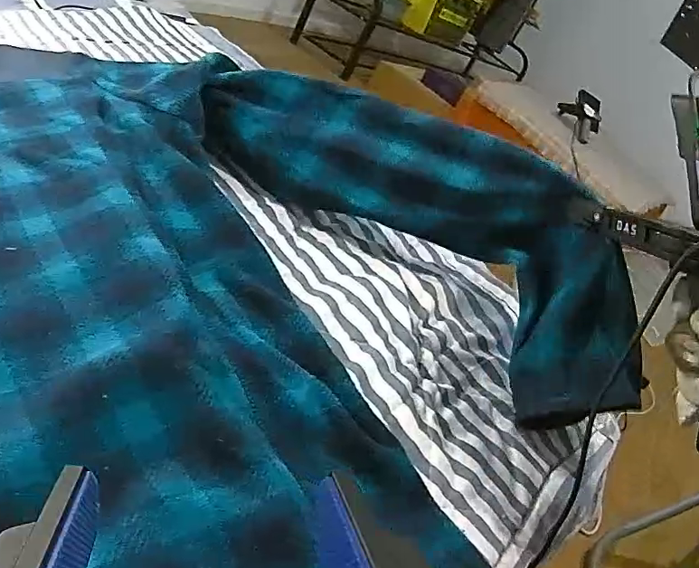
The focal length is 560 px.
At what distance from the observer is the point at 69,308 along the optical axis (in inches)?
10.04

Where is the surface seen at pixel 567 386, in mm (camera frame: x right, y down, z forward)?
(161, 68, 378)

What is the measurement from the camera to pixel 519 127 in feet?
5.955

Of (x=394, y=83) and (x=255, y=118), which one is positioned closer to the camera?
(x=255, y=118)

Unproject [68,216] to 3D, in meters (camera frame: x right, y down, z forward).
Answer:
(-0.167, -0.044, 0.305)

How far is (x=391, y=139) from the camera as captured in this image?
0.449m

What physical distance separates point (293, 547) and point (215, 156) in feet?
1.133

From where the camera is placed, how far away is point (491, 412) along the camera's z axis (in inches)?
16.06

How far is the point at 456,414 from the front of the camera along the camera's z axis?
15.11 inches

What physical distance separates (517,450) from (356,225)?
0.239m

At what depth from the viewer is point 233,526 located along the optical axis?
212mm

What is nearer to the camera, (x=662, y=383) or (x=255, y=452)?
(x=255, y=452)

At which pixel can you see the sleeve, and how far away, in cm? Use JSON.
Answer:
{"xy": [392, 177], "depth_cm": 44.8}

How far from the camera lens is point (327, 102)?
0.460m

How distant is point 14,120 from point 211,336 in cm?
25.1

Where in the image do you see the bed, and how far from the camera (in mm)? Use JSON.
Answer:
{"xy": [429, 313], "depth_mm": 459}

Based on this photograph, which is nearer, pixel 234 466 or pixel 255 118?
pixel 234 466

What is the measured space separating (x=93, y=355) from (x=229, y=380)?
6.9 centimetres

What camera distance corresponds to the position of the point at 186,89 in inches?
17.23
